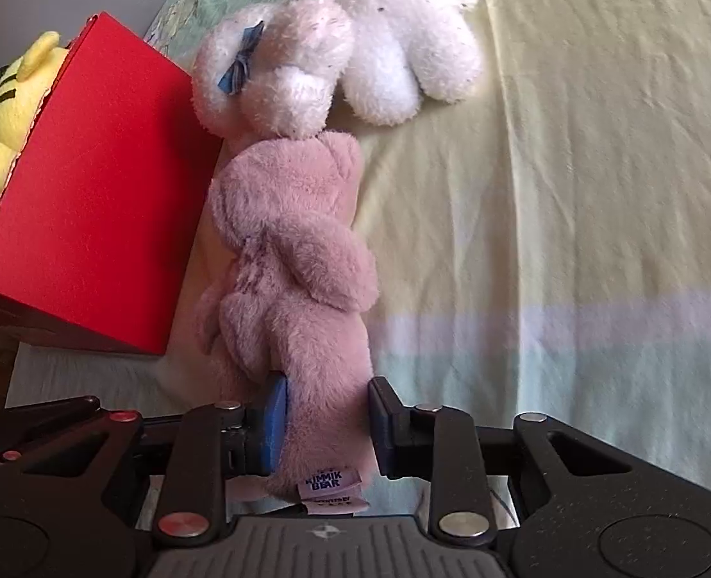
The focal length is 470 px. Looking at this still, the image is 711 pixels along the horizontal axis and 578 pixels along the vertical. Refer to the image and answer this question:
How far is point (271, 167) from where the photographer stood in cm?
18.4

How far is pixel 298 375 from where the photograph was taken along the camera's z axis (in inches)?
5.17

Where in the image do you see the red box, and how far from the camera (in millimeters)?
(90, 210), 238 millimeters

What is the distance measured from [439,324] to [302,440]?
7.4 centimetres

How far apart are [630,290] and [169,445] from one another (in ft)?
0.456

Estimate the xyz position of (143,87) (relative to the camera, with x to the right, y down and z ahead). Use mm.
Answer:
(-136, -129, 268)

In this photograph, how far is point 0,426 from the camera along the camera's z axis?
0.478 feet

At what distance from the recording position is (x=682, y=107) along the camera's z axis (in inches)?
5.54

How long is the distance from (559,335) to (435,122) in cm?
11.6

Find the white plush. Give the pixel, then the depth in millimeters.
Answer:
[378,31], 196 millimeters

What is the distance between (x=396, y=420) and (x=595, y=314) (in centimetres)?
8.2

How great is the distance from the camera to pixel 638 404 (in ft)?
0.408

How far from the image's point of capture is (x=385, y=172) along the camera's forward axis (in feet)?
0.718

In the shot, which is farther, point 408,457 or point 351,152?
point 351,152

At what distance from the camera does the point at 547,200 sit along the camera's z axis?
166mm

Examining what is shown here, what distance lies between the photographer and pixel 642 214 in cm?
14.2

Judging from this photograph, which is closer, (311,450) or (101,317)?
(311,450)

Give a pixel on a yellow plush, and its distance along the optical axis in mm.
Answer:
(11, 107), 205 mm

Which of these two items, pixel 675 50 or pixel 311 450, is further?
pixel 675 50

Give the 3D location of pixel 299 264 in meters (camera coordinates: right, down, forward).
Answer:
(-0.018, -0.008, 0.153)
